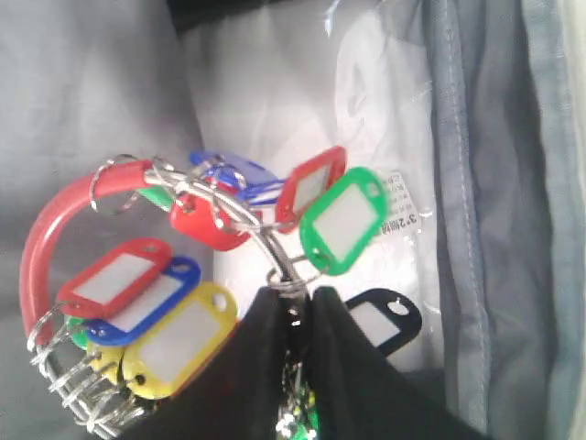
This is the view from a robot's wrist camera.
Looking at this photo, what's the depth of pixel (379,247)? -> The camera is 8.9 inches from pixel (379,247).
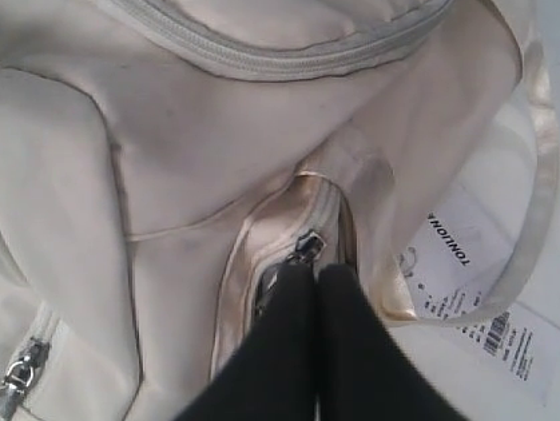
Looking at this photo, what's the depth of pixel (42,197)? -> The camera is 6.5 inches from pixel (42,197).
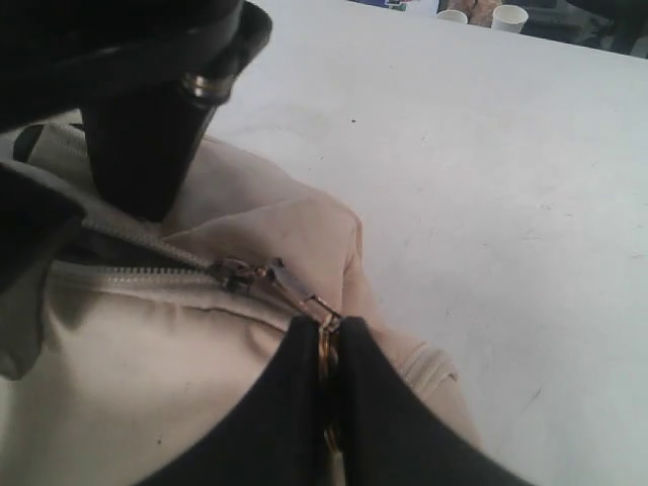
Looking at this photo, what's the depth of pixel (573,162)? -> The camera is 13.4 inches from pixel (573,162).
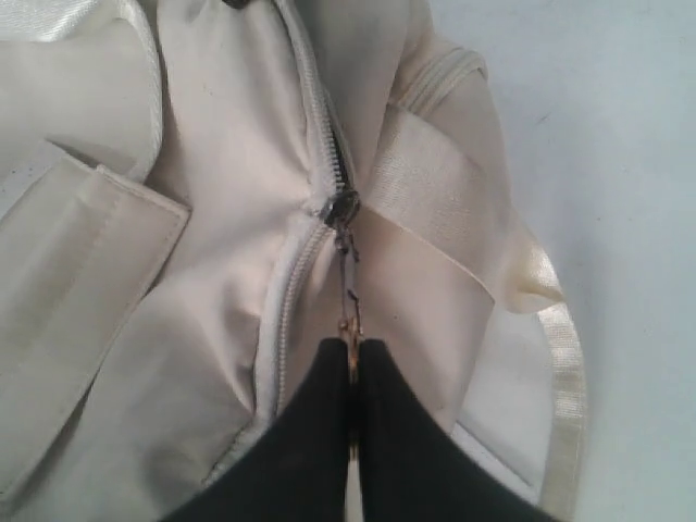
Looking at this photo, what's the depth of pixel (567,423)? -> The camera is 10.0 inches from pixel (567,423).
